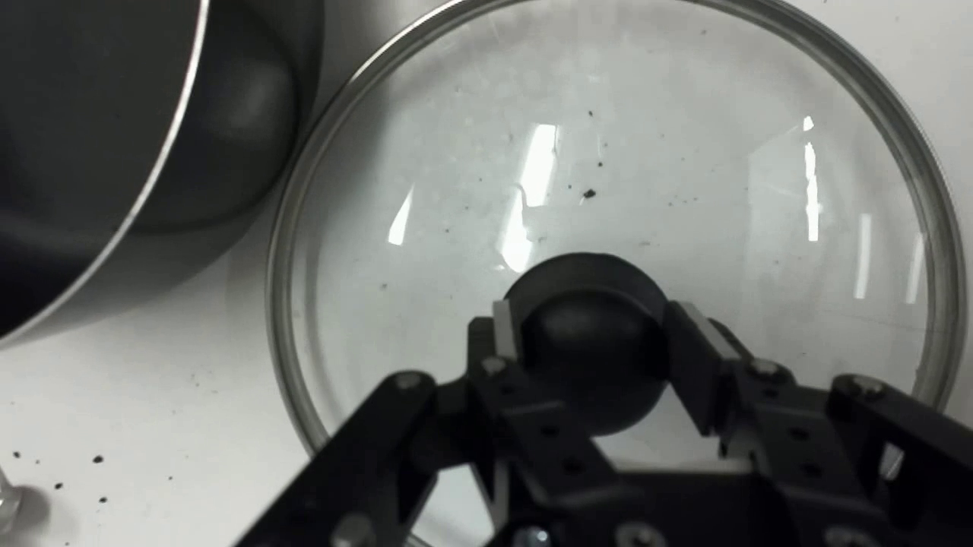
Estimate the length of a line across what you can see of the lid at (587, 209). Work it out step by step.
Physical span: about 25.1 cm
Opposite edges: (275, 230), (944, 186)
Span in the image = sqrt((944 - 275)^2 + (230 - 186)^2) = 670 px
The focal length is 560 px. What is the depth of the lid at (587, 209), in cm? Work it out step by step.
Depth = focal length * physical span / span in the image = 560 * 25.1 / 670 = 21.0 cm
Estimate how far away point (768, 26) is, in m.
0.209
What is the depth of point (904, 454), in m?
0.108
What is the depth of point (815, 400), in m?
0.120
